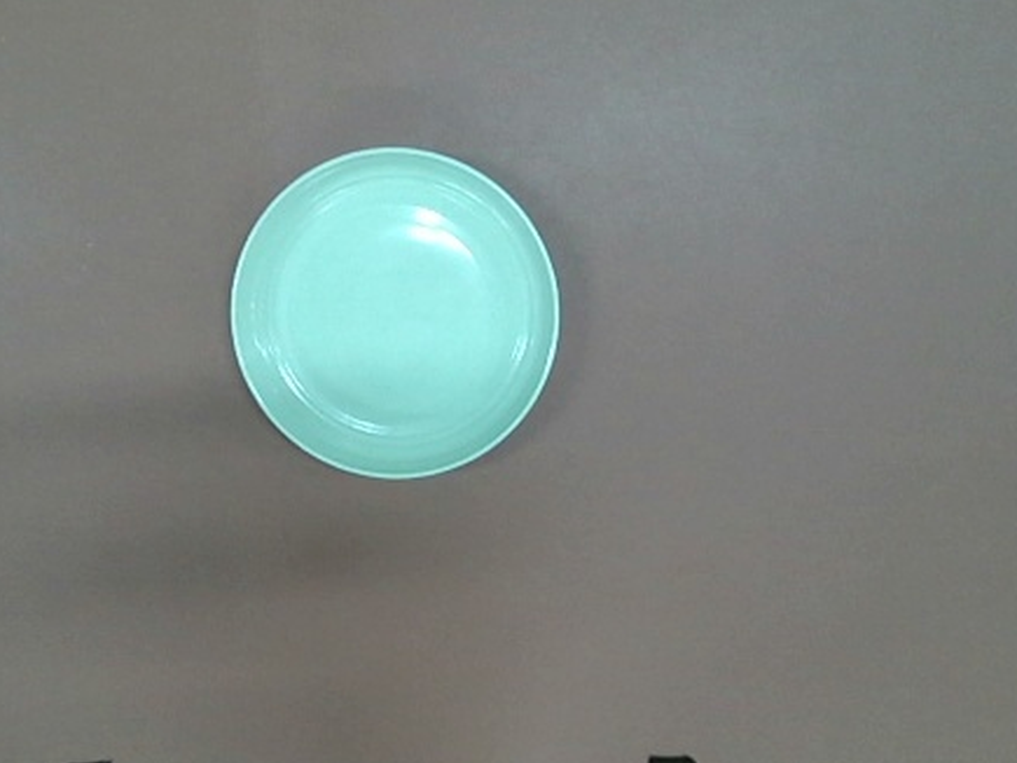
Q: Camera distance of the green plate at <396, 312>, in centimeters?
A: 56.4 centimeters
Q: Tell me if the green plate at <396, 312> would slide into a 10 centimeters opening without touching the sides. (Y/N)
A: N
